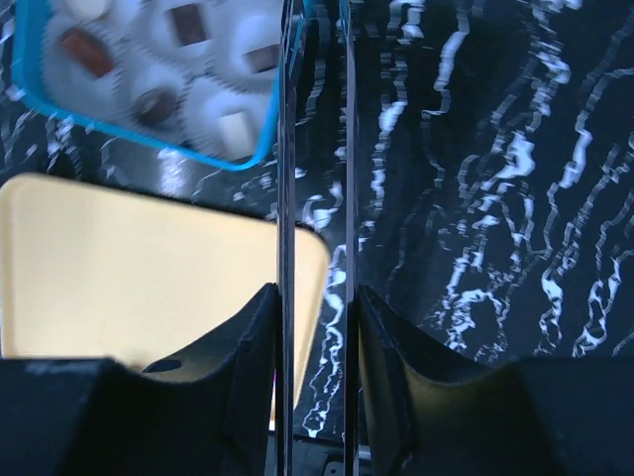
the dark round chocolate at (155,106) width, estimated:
38 mm.
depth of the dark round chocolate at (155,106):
321 mm.
